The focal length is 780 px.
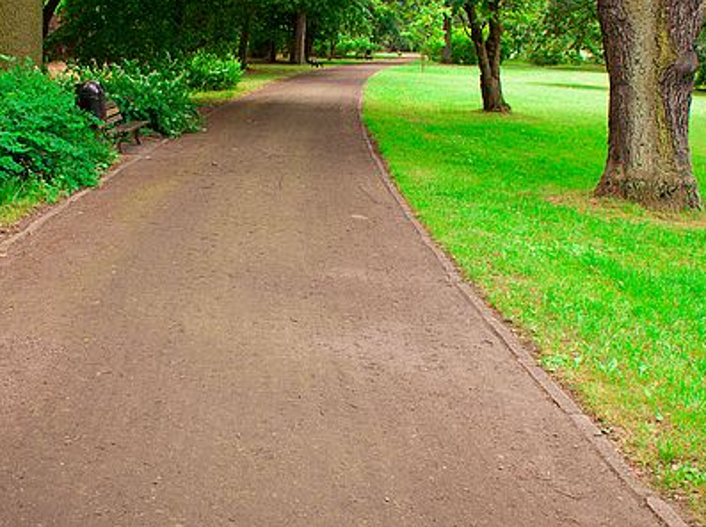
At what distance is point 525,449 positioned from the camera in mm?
4388

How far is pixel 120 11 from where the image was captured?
2013 centimetres

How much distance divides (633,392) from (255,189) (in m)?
7.20

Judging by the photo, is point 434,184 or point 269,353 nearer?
point 269,353

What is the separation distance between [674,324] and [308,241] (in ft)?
12.6

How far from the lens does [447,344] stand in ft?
19.3

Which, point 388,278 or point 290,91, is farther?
point 290,91

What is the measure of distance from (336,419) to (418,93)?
100ft

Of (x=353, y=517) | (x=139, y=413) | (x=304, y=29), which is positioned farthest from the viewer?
(x=304, y=29)

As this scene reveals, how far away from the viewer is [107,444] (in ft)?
13.2

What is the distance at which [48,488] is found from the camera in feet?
11.8

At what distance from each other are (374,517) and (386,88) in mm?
34097

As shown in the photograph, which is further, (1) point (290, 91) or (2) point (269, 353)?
(1) point (290, 91)

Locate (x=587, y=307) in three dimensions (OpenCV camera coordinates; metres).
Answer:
(1.98, 0.39, 6.77)

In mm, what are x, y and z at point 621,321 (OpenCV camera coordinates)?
(2150, 487, 6439)

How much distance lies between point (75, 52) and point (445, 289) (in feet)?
58.9

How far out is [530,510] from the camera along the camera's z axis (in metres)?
3.79

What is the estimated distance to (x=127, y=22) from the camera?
20337 mm

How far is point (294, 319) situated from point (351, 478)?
2.34m

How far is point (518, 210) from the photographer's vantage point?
10570 millimetres

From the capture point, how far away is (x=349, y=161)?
14.6 meters

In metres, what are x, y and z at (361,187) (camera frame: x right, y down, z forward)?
(0.11, -1.12, 12.03)

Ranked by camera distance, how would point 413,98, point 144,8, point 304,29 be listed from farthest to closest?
1. point 304,29
2. point 413,98
3. point 144,8
